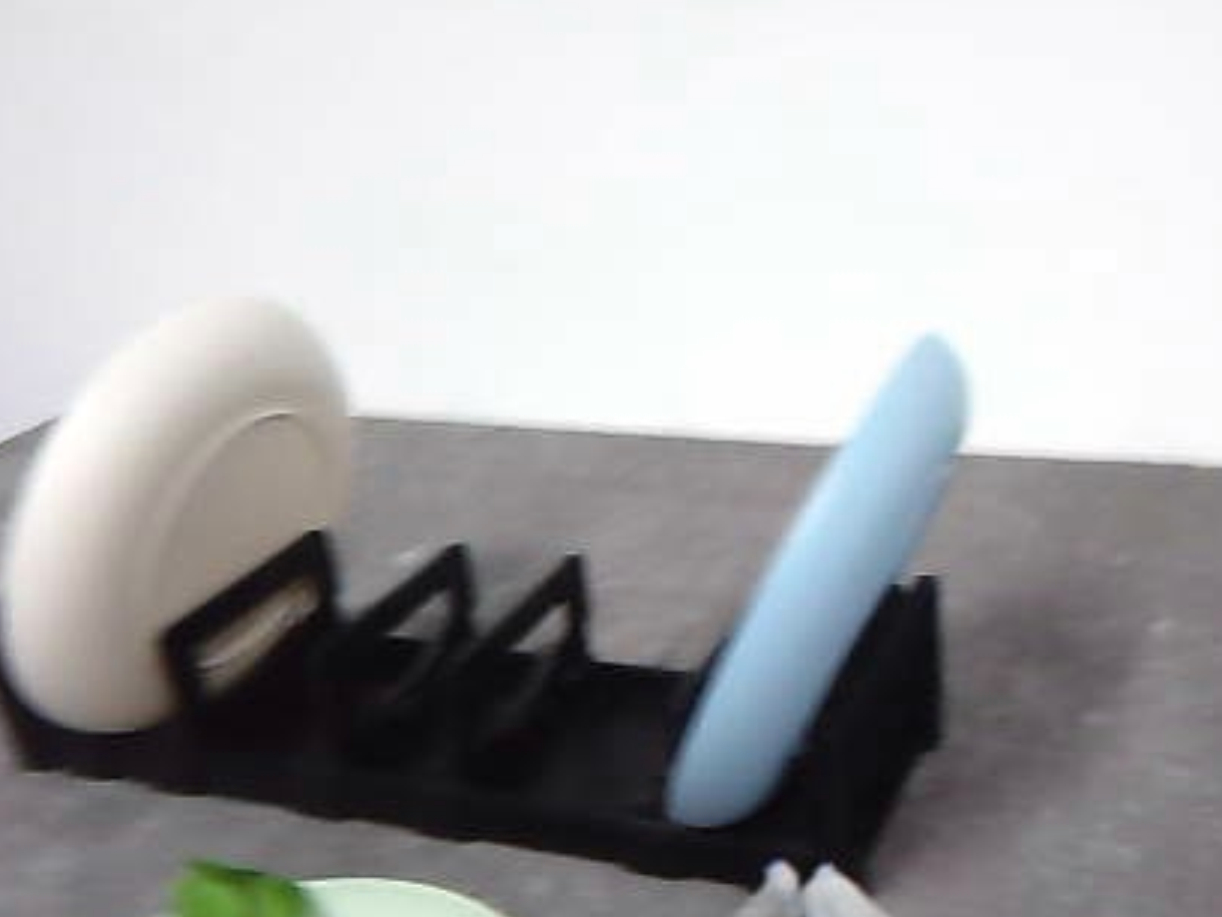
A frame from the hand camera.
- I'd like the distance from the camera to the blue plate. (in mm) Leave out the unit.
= 397
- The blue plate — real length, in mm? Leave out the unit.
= 178
